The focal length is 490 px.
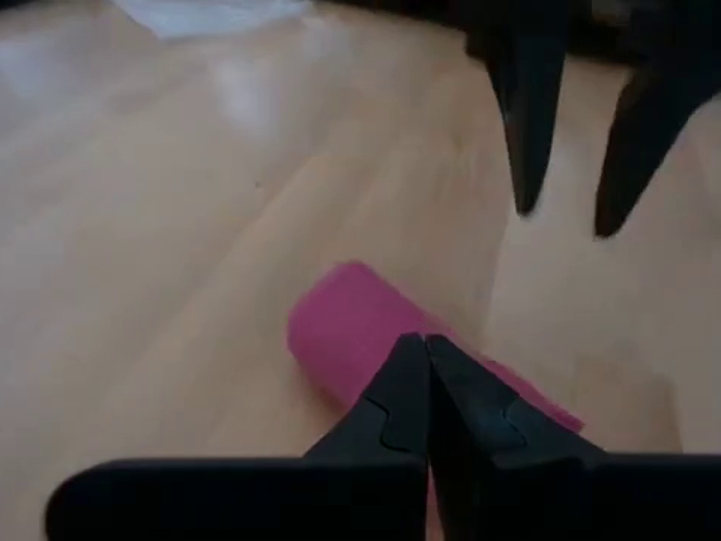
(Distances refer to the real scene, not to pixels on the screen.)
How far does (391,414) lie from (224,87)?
368mm

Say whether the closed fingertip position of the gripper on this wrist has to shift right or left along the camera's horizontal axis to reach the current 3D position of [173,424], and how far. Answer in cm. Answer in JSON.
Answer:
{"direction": "left", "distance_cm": 8.4}

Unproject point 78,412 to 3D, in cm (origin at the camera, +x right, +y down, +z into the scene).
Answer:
(-10.5, 5.3, 18.3)

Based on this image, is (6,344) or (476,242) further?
(476,242)

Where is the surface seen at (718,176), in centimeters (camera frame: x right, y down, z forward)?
(26.8, -7.0, 35.1)

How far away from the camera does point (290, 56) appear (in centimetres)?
43.5

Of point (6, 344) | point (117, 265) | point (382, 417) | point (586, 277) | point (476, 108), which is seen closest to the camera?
point (382, 417)

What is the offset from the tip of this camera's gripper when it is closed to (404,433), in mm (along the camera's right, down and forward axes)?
(-8, 1, -46)

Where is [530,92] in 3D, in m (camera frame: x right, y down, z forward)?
(0.054, -0.057, 0.153)

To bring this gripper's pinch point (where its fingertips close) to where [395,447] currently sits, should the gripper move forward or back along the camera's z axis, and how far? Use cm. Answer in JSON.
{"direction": "back", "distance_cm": 5.0}

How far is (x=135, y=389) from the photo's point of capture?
191 millimetres

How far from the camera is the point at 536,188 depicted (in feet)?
0.510

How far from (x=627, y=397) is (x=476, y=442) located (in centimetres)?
18.0

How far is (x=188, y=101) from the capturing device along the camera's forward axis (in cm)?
35.9

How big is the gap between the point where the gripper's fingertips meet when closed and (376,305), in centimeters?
7.7

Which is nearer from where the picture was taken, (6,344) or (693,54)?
(693,54)

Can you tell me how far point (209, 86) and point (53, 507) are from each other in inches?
15.35

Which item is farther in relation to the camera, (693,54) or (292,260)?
(292,260)

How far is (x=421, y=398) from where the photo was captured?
7.3 cm

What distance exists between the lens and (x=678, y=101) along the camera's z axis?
0.147 metres

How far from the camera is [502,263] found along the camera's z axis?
10.31 inches

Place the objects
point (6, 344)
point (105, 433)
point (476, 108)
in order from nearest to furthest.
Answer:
1. point (105, 433)
2. point (6, 344)
3. point (476, 108)

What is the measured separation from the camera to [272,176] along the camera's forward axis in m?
0.301

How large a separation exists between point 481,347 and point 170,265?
0.505ft

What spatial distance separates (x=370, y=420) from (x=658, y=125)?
0.459 ft

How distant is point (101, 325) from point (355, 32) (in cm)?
40.1

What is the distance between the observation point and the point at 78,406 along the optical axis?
18.5cm
